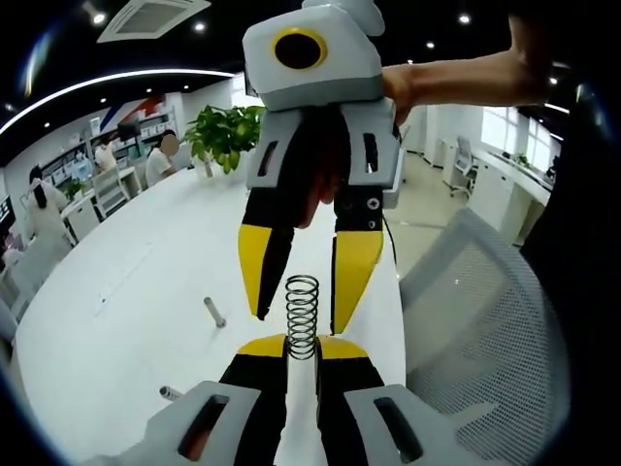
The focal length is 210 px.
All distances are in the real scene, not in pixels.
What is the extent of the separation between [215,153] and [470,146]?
3.048m

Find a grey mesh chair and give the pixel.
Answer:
[485,321]

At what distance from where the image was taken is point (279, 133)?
0.114 m

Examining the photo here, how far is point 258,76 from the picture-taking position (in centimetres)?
8.6

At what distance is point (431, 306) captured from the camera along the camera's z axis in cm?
25.8

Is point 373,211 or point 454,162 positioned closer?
point 373,211

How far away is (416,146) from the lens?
4.390 m

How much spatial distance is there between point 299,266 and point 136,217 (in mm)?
715

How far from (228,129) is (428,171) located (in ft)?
14.024

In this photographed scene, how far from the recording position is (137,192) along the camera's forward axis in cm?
220.5

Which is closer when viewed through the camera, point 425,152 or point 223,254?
point 223,254

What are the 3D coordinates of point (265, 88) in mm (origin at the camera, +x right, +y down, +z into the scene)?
(-24, -92, 96)

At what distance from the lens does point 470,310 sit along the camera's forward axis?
0.193m

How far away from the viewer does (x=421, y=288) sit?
11.31 inches

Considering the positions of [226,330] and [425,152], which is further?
[425,152]

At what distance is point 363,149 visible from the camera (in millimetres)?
95

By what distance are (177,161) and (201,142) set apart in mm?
771

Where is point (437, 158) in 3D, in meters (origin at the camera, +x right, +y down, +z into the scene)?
(2.874, -1.827, 3.546)
